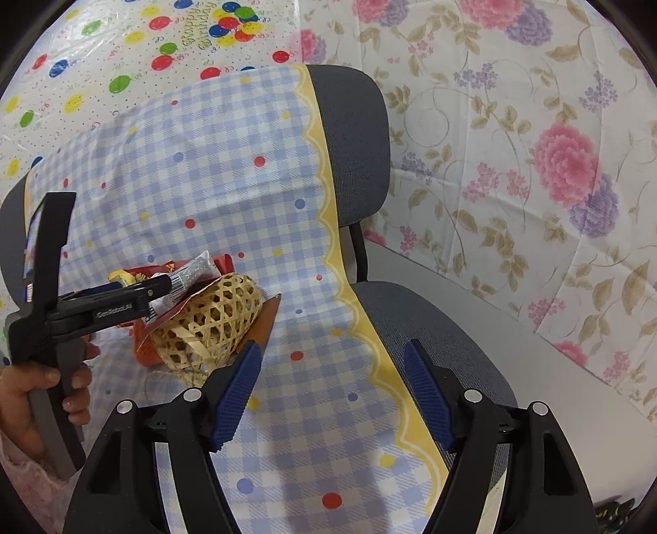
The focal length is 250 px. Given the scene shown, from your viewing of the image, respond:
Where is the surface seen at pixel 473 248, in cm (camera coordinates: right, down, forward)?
(24.7, -5.4, 38.7)

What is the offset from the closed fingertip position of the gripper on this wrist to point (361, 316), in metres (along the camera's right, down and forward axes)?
(0.039, 0.011, 0.196)

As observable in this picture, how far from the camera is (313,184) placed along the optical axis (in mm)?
335

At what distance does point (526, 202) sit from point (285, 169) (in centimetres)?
35.2

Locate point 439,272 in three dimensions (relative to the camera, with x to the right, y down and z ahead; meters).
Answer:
(0.216, -0.013, 0.475)

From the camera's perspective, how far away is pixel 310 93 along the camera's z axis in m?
0.292

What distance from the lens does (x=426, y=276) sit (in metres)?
0.505

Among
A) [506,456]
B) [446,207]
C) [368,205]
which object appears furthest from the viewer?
[446,207]

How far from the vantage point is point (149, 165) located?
0.258 m

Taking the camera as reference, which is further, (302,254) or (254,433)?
(302,254)

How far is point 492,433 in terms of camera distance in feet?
0.171

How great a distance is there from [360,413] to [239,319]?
0.522 feet

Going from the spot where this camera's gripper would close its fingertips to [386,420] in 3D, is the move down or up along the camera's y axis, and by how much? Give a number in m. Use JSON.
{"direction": "down", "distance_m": 0.092}

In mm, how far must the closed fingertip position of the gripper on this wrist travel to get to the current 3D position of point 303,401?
133

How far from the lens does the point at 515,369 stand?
37.7 centimetres

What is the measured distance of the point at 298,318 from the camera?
33.5cm

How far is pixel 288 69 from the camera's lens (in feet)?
0.917

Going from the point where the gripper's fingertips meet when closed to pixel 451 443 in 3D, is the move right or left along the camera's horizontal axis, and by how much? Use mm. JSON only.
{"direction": "right", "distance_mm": 35}

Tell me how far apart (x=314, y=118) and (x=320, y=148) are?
4.8 centimetres

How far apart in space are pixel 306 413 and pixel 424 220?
0.394 meters

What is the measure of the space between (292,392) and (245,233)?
0.227 metres

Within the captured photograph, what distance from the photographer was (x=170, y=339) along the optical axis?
24.1cm

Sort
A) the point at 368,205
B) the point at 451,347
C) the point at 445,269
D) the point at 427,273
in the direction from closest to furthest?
the point at 451,347, the point at 368,205, the point at 445,269, the point at 427,273

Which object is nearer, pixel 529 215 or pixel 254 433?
pixel 254 433

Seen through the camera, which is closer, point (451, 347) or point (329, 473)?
point (329, 473)

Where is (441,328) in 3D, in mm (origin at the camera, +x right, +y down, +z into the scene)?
(134, 60, 284)

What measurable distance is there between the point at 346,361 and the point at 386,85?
1.583 feet
